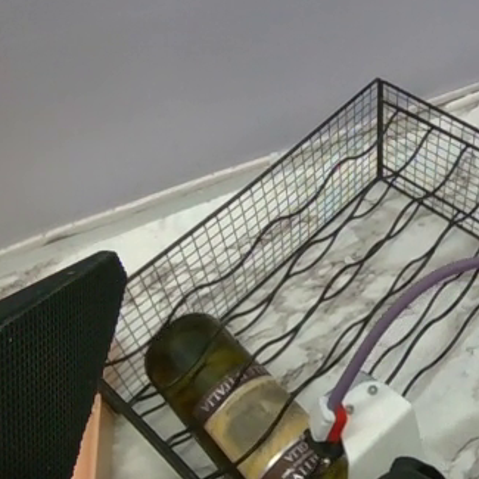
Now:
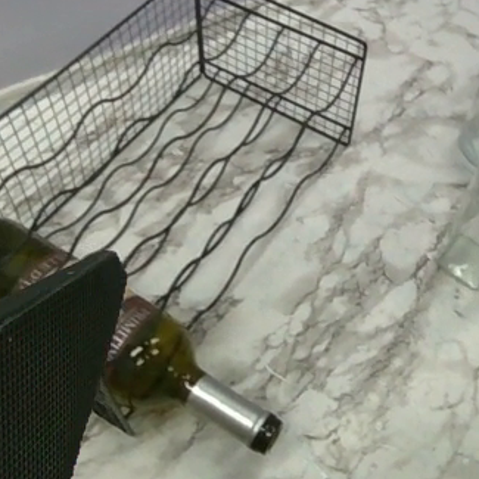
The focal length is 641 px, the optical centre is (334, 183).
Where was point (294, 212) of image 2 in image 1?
[464, 341]
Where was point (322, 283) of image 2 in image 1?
out of view
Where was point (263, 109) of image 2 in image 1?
[440, 221]
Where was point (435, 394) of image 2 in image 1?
out of view
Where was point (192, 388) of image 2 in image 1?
out of view
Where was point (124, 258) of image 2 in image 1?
[287, 371]
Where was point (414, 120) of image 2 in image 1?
out of view
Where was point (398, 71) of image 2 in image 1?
out of view
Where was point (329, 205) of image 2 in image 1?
out of view
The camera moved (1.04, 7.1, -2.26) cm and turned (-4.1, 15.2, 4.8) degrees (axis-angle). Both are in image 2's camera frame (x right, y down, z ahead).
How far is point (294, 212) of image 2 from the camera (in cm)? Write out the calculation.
Same point in image 1: (464, 341)
Lens distortion: small
Without the rotation = (464, 341) rotated by (4.1, -15.2, -4.8) degrees = (302, 286)
Disparity in y = 286 - 212 = 74 px
Pixels from centre = 286 - 183 = 103 px
Depth = (focal length * move down - pixels from centre * move ahead) / disparity = (641 * 7.1 - 103 * (-2.26)) / 74 = (4551.1 - (-232.78)) / 74 = 4783.88 / 74 = 64.6 cm
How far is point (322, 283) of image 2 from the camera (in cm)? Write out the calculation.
Same point in image 1: out of view, so can't triangulate
Estimated depth ~ 59.8 cm
